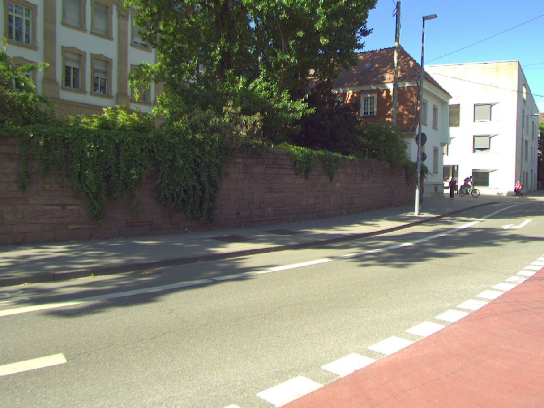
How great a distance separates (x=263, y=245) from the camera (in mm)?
10539

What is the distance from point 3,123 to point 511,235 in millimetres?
13569

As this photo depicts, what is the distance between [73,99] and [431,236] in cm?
2752

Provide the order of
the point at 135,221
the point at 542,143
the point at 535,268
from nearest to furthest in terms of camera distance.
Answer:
the point at 535,268 < the point at 135,221 < the point at 542,143

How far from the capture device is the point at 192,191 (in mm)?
11816

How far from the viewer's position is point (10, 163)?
9.47m

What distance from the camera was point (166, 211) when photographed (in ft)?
38.1

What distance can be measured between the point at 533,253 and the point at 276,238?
595cm

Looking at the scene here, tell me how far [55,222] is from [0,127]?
2.25 m

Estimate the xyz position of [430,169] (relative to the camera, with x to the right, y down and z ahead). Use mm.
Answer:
(11790, -2502, 32790)

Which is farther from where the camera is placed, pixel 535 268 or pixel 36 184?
pixel 36 184

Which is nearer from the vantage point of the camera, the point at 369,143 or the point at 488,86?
the point at 369,143

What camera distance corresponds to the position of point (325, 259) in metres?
9.15

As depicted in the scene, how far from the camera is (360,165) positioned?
65.0 feet

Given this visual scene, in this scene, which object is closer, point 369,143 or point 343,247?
point 343,247

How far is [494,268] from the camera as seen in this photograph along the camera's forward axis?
26.6 feet

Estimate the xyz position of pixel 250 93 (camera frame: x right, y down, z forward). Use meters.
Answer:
(-0.81, -4.11, 17.07)

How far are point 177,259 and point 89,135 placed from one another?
3709 millimetres

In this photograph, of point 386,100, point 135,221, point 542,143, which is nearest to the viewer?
point 135,221

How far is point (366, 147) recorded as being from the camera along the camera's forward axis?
23.3 m

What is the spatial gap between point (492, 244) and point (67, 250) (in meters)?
9.95

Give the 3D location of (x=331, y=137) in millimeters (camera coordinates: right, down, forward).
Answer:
(2979, -3197, 22038)

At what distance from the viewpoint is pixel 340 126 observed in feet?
69.6
